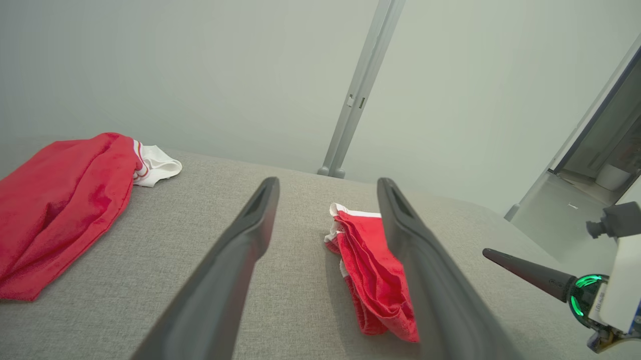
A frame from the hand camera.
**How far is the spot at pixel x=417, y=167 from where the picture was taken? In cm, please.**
95.7 centimetres

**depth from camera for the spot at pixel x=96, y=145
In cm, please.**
31.6 centimetres

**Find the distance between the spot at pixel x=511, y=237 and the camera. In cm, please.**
53.4 centimetres

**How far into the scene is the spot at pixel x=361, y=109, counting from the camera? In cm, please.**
79.5 centimetres

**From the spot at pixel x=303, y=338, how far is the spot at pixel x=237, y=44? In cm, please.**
66.6 centimetres

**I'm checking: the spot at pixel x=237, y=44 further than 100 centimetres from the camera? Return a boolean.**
False

